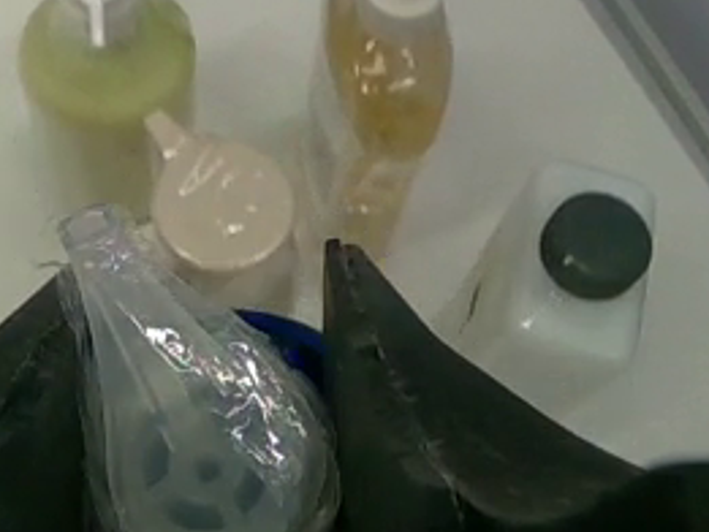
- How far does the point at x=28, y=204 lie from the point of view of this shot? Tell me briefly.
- 53 cm or so.
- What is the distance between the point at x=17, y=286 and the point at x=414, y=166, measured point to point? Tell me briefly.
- Approximately 21 cm.
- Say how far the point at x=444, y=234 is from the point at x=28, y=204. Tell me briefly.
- roughly 21 cm
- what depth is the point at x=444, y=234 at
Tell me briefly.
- 56 cm from the camera.
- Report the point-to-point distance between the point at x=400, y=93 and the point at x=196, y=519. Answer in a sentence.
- I'd say 30 cm.
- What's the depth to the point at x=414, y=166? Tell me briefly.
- 45 cm.
